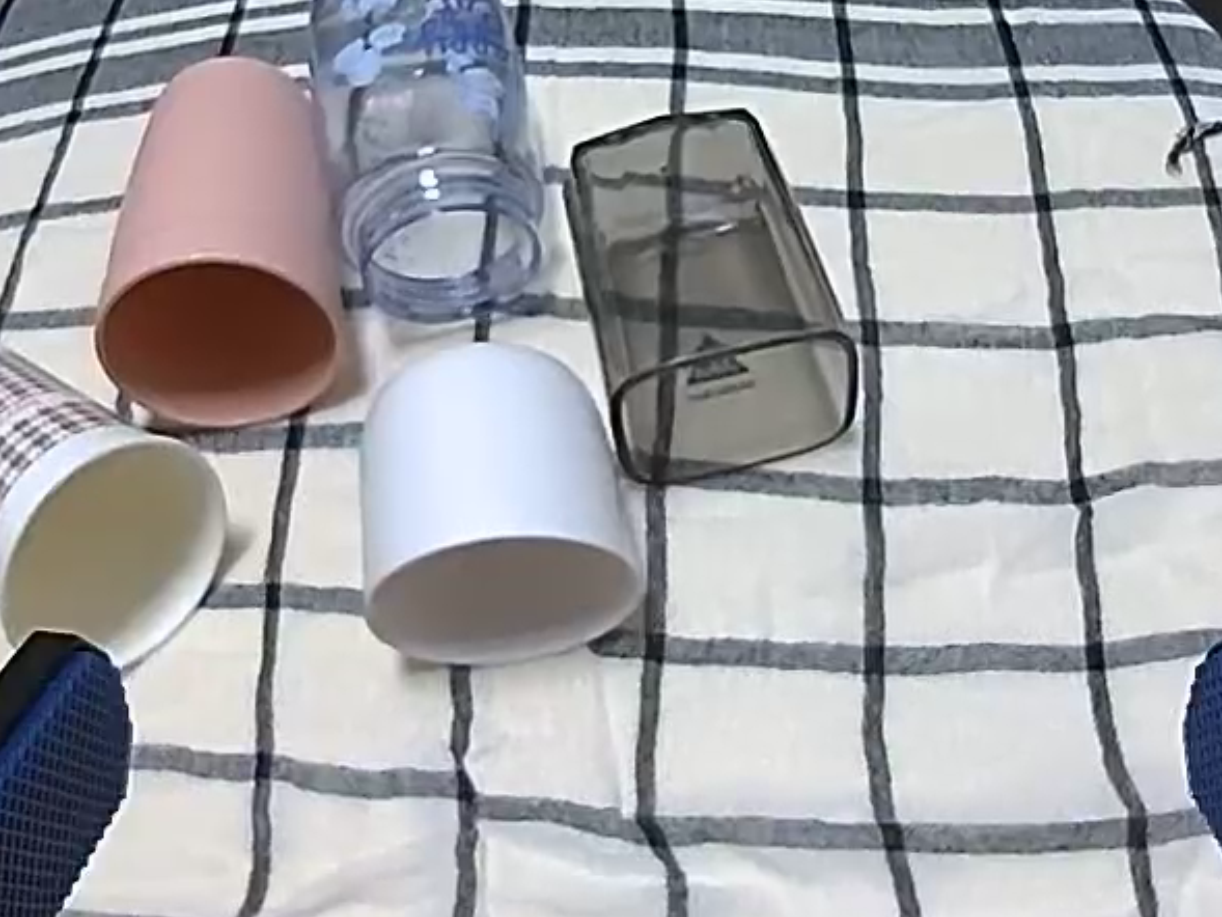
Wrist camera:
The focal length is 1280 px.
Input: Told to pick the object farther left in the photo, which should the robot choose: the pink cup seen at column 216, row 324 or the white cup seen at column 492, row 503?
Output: the pink cup
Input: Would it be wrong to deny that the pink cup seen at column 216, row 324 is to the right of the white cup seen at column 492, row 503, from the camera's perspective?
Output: no
